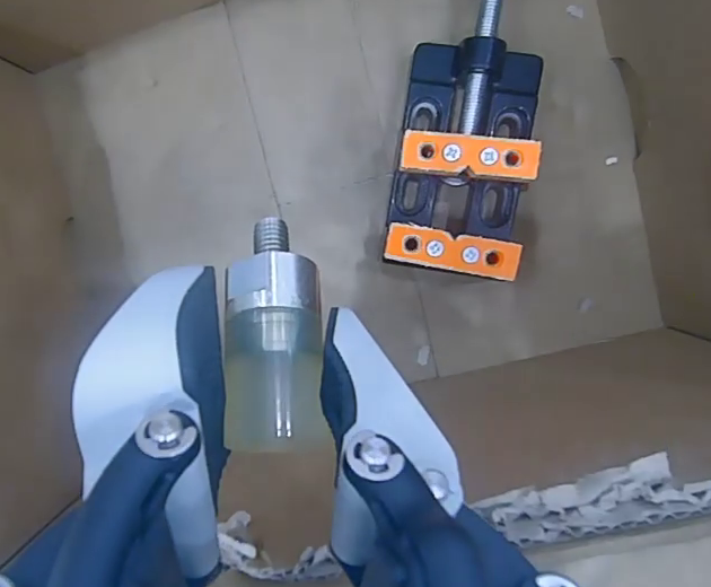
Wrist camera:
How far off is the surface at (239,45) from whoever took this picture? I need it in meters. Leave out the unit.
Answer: 0.282
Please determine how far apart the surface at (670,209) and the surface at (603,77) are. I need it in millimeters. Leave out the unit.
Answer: 72
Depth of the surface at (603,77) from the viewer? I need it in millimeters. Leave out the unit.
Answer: 278
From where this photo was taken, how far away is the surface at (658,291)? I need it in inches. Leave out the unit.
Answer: 11.2
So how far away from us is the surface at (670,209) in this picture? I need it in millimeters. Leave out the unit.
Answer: 260
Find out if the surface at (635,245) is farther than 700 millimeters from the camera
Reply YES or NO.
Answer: NO
